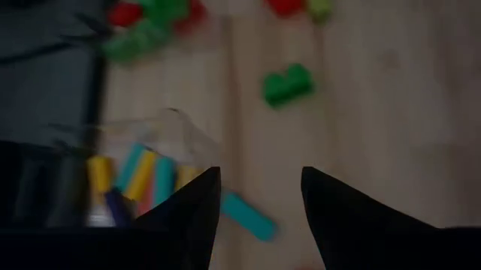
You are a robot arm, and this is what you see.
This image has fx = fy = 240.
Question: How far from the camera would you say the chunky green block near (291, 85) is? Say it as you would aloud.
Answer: Three hundred six millimetres.

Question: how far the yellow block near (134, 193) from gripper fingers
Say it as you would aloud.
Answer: Three hundred six millimetres.

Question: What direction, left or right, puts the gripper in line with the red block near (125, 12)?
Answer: Left.

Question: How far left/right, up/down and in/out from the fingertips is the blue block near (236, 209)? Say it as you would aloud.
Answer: Left: eighteen millimetres; down: one hundred thirty-six millimetres; forward: one hundred sixty-two millimetres.

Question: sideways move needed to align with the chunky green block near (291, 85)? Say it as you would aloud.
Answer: Right: fifty-one millimetres.

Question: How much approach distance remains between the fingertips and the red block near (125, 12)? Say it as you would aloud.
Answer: Three hundred seventy-three millimetres.

